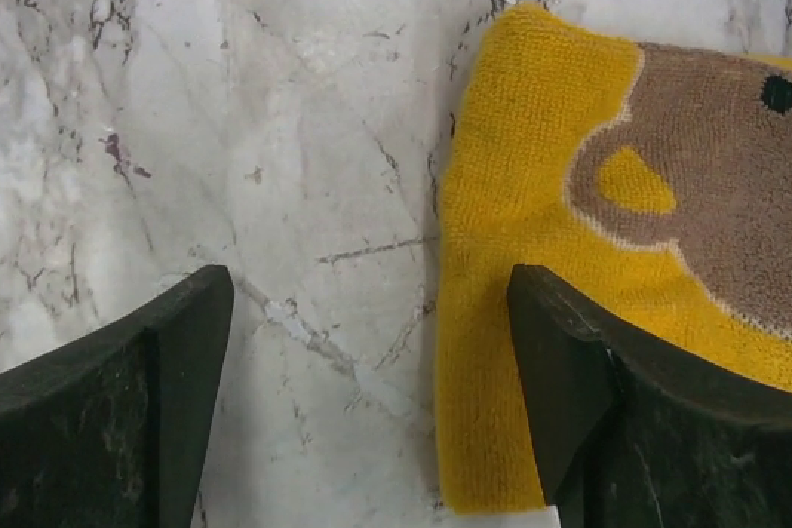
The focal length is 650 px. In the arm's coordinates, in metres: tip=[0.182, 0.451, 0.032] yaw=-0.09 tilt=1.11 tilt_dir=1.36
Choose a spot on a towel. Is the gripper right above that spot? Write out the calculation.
Towel: pixel (690, 175)
Where the gripper would land: (356, 285)
Error right in the picture ≈ 0.092 m
Error up in the picture ≈ 0.030 m
Picture right, in the arm's axes = (cos(yaw), sin(yaw)) = (cos(-0.09), sin(-0.09)) = (0.996, -0.090)
Picture up, in the arm's axes = (-sin(yaw), cos(yaw)) = (0.090, 0.996)
Move = error right × picture right + error up × picture up = 0.092 × (0.996, -0.090) + 0.030 × (0.090, 0.996) = (0.094, 0.022) m
Goal = tip + move = (0.182, 0.451) + (0.094, 0.022) = (0.276, 0.473) m
Length of the move = √(0.094² + 0.022²) = 0.097 m
Lined up (within 0.02 m)? 0.097 ≥ 0.02, so no
